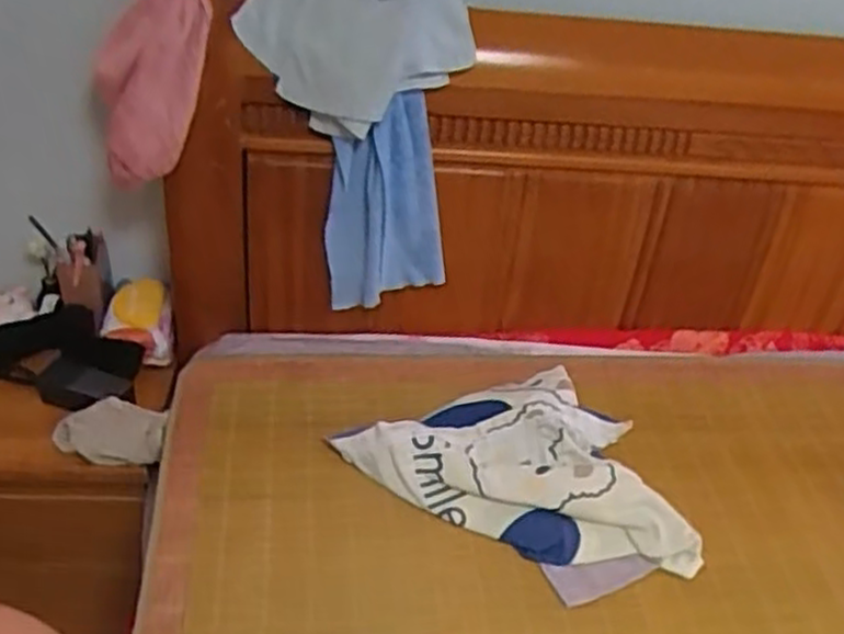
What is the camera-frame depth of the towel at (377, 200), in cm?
118.7
